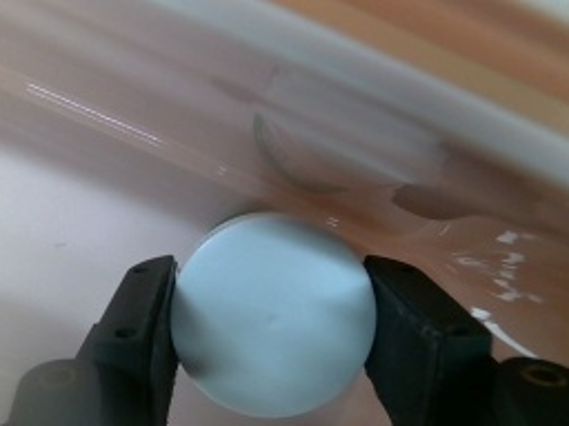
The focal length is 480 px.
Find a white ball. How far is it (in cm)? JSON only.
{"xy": [274, 311], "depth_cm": 9.2}
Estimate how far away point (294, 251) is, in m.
0.091
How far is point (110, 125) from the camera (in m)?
0.150
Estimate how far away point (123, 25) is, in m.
0.140
